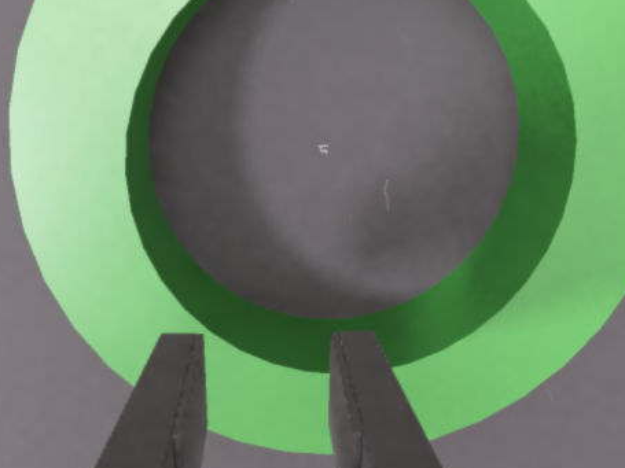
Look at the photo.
[INFO] point (415, 303) z distance from camera: 13.7 cm.
[INFO] camera range to point (77, 347): 13.6 cm.
[INFO] camera-to-point (21, 265) distance: 12.9 cm.
[INFO] point (54, 2) to point (210, 106) dist: 3.7 cm.
